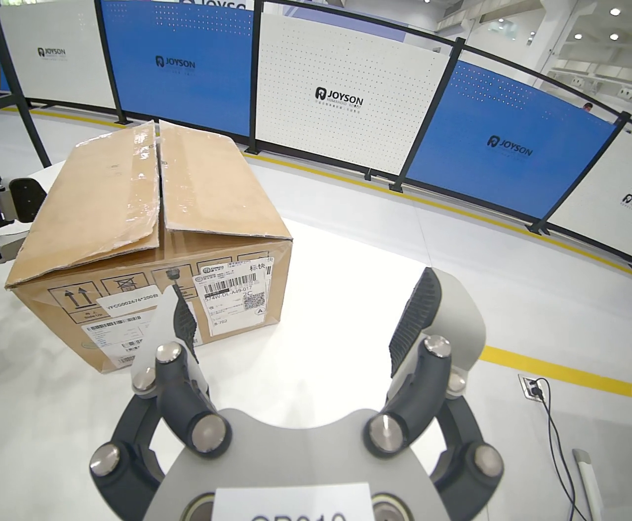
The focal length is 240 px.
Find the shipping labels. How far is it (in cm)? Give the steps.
Location: (236, 290)
Opposite edges: (201, 302), (269, 289)
Size in pixels = √((269 − 201)² + (302 − 289)²) = 69 px
True size ≈ 7.7 cm
Depth = focal length × true size ÷ size in pixels = 240 × 7.7 ÷ 69 = 26.8 cm
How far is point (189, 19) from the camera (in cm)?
169.0
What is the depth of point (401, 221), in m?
1.815
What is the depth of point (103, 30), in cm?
180.6
